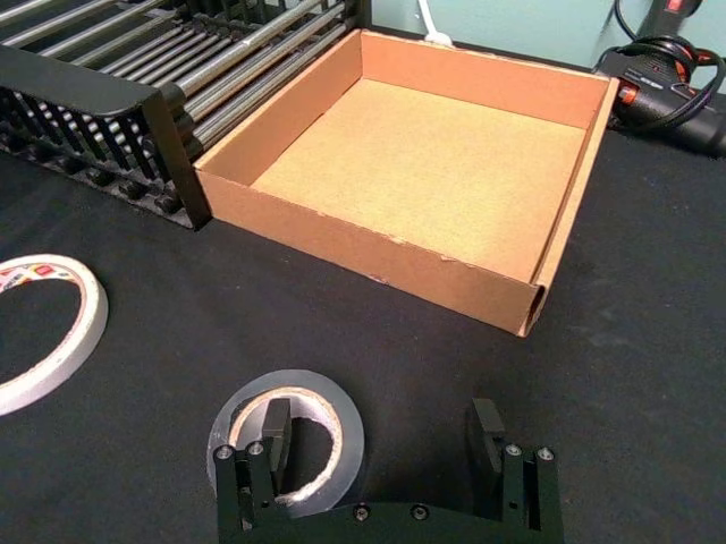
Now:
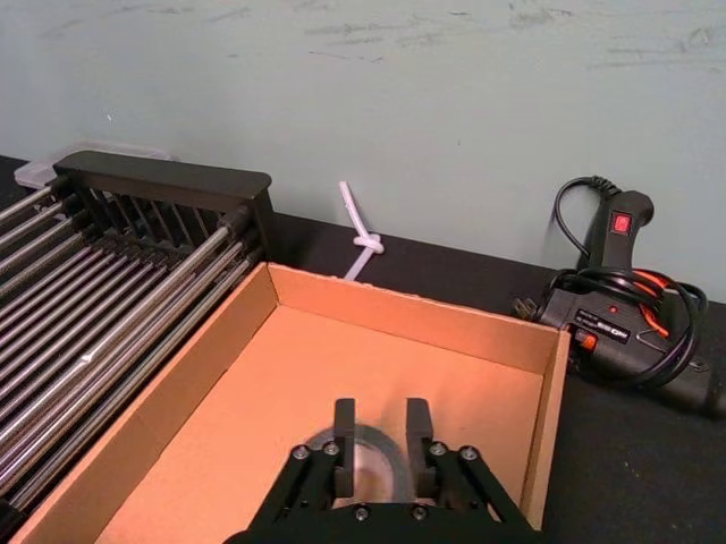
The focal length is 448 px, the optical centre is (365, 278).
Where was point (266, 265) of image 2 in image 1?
[359, 32]
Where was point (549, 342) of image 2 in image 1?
[599, 92]
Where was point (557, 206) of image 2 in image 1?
[617, 3]
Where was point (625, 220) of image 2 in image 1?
[678, 1]
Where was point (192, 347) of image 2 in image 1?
[305, 76]
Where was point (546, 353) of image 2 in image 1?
[594, 103]
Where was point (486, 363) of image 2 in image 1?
[539, 120]
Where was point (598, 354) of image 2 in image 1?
[636, 102]
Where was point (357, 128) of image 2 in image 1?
out of view
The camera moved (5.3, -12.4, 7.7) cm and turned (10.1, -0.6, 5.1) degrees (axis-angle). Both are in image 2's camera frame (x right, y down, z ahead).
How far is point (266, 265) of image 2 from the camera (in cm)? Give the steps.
Same point in image 1: (359, 32)
Lens distortion: small
Without the rotation = (359, 32) rotated by (-10.1, 0.6, -5.1) degrees = (347, 128)
Parallax in y = 128 - 265 = -137 px
Pixels from centre = 128 - 278 = -150 px
Depth = (focal length * move down - pixels from centre * move ahead) / parallax = (448 * (-12.4) - (-150) * 7.7) / (-137) = (-5555.2 - (-1155)) / (-137) = -4400.2 / (-137) = 32.1 cm
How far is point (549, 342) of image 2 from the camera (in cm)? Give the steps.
Same point in image 1: (599, 92)
Lens distortion: small
Without the rotation = (599, 92) rotated by (-10.1, 0.6, -5.1) degrees = (578, 160)
Parallax in y = 160 - 342 = -182 px
Pixels from centre = 160 - 278 = -118 px
Depth = (focal length * move down - pixels from centre * move ahead) / parallax = (448 * (-12.4) - (-118) * 7.7) / (-182) = (-5555.2 - (-908.6)) / (-182) = -4646.6 / (-182) = 25.5 cm
